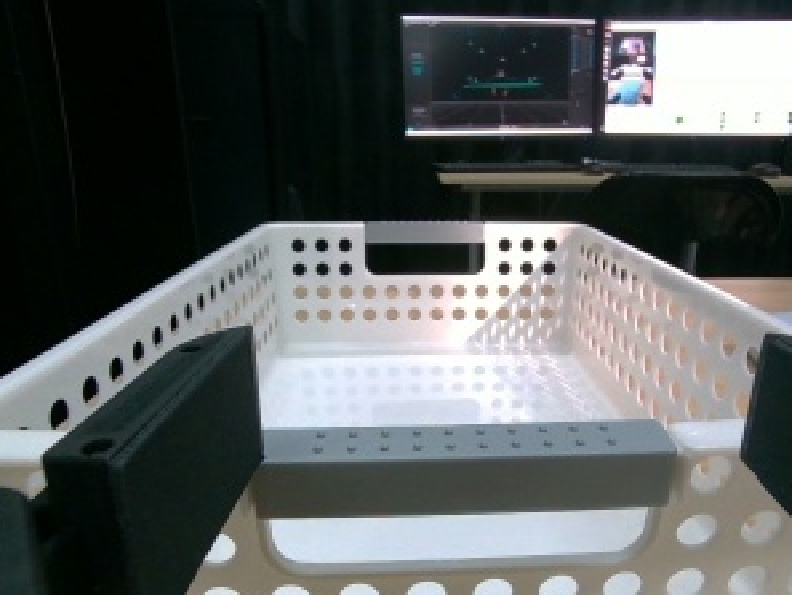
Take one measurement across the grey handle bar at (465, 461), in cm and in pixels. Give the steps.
Actual size: about 1.8 cm
Opposite edges: (465, 426), (467, 514)
Size in the image = sqrt((467 - 465)^2 + (514 - 426)^2) = 88 px
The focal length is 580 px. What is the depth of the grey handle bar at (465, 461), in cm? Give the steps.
Depth = focal length * actual size / size in the image = 580 * 1.8 / 88 = 11.9 cm
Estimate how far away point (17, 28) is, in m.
1.09
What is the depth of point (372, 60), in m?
2.09
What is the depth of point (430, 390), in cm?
33.7
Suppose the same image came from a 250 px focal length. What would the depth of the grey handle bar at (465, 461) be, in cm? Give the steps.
Depth = focal length * actual size / size in the image = 250 * 1.8 / 88 = 5.1 cm
